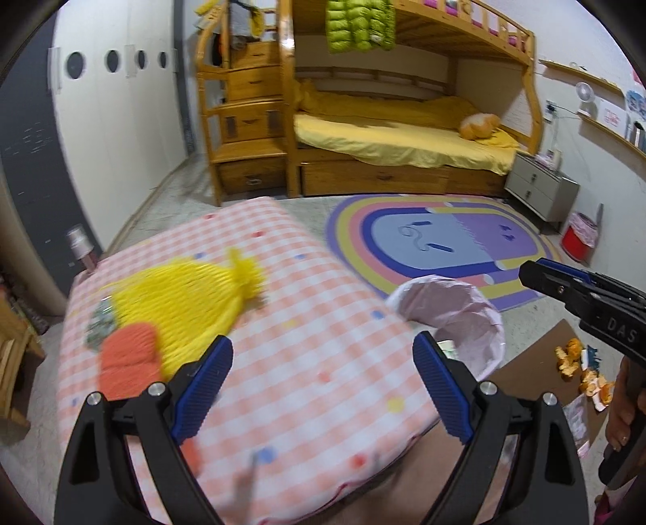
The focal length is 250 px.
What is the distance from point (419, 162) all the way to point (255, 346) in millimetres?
1384

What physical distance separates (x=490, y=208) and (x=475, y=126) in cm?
76.6

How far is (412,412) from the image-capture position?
18.1 centimetres

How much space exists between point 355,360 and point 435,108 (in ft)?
8.906

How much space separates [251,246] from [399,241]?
2.757 ft

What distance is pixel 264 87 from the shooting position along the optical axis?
1418 mm

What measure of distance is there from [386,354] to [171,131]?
2339mm

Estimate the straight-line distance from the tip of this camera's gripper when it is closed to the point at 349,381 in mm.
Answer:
102

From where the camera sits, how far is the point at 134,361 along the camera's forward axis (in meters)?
0.167

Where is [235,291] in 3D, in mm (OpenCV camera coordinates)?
(-92, 20, 254)

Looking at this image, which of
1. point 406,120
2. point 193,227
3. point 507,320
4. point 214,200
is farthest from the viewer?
point 406,120

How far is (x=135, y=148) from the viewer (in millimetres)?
1142

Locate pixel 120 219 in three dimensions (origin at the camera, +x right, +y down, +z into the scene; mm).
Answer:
(-1191, -317, 1089)

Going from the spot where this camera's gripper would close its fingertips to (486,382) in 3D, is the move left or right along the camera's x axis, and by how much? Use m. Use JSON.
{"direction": "right", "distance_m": 0.058}

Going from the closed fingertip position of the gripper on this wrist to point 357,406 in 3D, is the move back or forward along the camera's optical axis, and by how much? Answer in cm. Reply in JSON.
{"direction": "forward", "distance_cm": 5.9}

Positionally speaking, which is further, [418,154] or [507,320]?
[418,154]

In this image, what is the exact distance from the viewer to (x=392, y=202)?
131.7cm

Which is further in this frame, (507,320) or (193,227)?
(507,320)

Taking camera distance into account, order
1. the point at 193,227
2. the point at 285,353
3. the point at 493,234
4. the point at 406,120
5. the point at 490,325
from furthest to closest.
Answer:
the point at 406,120 > the point at 493,234 > the point at 490,325 > the point at 193,227 > the point at 285,353

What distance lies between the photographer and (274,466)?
0.149 meters

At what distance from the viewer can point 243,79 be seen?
4.411 ft

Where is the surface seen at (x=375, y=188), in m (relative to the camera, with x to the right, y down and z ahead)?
(0.308, -0.488, 1.361)

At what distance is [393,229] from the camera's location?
1.126 metres

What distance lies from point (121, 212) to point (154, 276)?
53.50 inches

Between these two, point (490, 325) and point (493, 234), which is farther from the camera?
point (493, 234)

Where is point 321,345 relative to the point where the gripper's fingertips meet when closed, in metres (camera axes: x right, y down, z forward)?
(-0.001, 0.036, 0.105)

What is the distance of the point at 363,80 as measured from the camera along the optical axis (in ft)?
6.484
